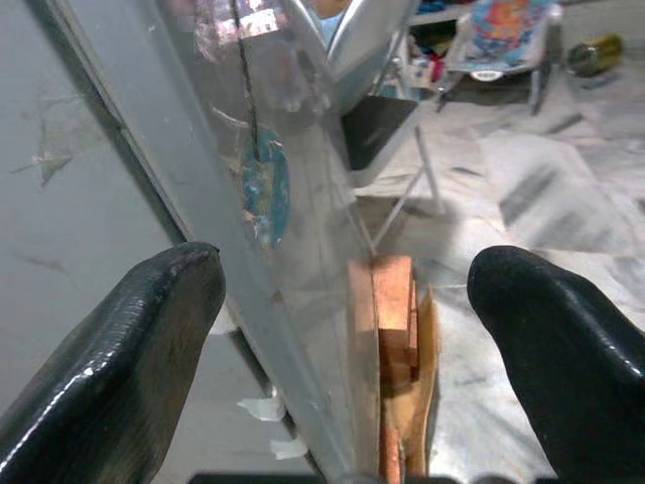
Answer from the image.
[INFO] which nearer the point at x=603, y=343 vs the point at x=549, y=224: The point at x=603, y=343.
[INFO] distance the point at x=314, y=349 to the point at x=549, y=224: 106.7 cm.
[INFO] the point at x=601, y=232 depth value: 111.6 cm.
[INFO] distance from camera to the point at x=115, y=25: 15.7 cm.
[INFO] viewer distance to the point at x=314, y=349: 33.6 cm.
